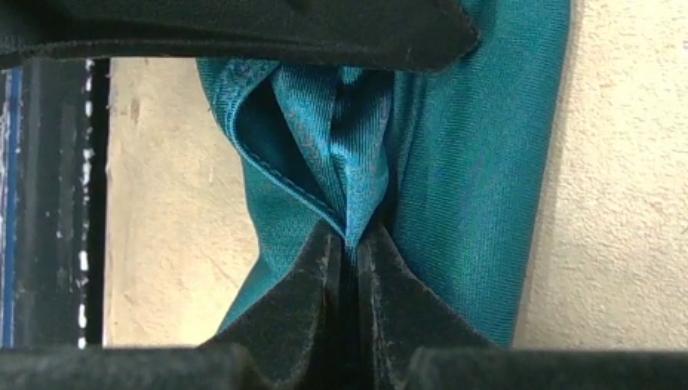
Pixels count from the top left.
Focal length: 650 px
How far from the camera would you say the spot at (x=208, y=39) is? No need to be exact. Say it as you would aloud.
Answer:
one hundred ten millimetres
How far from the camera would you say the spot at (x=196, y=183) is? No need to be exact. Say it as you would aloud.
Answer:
two hundred three millimetres
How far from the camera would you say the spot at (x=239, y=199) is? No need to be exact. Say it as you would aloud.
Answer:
one hundred ninety millimetres
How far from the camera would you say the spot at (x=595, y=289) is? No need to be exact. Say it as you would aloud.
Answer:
one hundred twenty-one millimetres
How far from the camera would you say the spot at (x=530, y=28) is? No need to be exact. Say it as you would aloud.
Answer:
one hundred twenty-two millimetres
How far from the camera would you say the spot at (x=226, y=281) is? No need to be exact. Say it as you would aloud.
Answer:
one hundred ninety-three millimetres
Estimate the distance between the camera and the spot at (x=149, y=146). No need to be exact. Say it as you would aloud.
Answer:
two hundred twenty-one millimetres
